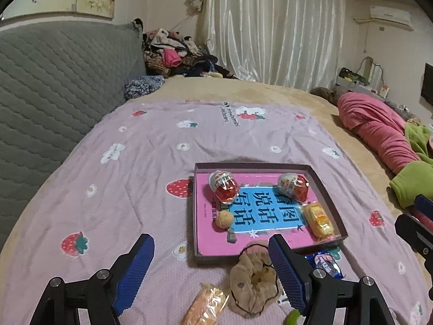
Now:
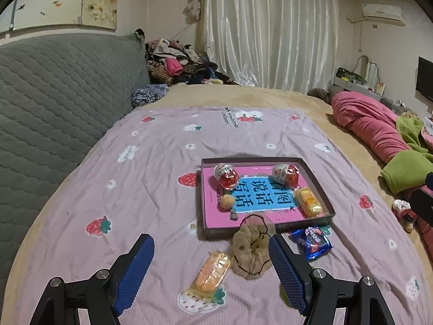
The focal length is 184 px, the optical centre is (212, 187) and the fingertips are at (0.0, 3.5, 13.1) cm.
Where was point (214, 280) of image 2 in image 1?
[207, 322]
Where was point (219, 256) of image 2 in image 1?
[213, 293]
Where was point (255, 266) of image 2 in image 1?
[256, 304]
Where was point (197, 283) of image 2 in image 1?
out of view
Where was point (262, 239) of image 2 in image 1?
[266, 273]
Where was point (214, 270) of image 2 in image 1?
[206, 309]
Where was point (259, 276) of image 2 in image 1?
[260, 315]
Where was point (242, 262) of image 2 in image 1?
[241, 300]
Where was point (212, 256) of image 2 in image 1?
[204, 291]
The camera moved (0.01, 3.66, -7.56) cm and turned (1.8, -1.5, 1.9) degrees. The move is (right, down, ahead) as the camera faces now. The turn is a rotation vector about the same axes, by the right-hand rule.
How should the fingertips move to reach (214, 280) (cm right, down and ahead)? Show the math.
Match in image 1: (207, 322)
Lens distortion: too large to triangulate
Depth by eye ≈ 26.2 cm
Right of the camera ≈ 0.3 cm
Down from the camera ≈ 14.6 cm
Offset = (right, down, depth) - fingertips = (0.3, 14.6, 26.2) - (0.0, 3.5, 13.1) = (0.3, 11.1, 13.1) cm
Between the fingers? no
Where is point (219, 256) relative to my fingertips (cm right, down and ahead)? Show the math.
Match in image 1: (213, 293)
Lens distortion: too large to triangulate
Depth by eye ≈ 29.4 cm
Right of the camera ≈ 1.1 cm
Down from the camera ≈ 11.7 cm
Offset = (right, down, depth) - fingertips = (1.1, 11.7, 29.4) - (0.0, 3.5, 13.1) = (1.1, 8.2, 16.3) cm
Between the fingers? no
